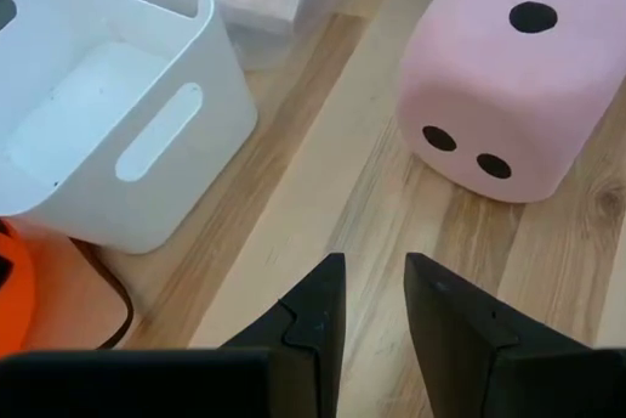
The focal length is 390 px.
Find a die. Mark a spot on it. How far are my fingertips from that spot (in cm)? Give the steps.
Where the fingertips would meet: pixel (379, 272), depth ≈ 11.0 cm
Die: pixel (523, 90), depth ≈ 13.8 cm
Forward = object depth - fingertip depth = 13.8 - 11.0 = 2.8 cm
Right of the fingertips ≈ 5.3 cm
Down from the fingertips ≈ -5.9 cm
Total distance = √(forward² + right² + down²) = √(2.8² + 5.3² + (-5.9)²) = 8.4 cm
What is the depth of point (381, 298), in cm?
19.4
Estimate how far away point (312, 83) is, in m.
0.263
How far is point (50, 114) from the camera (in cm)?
29.5
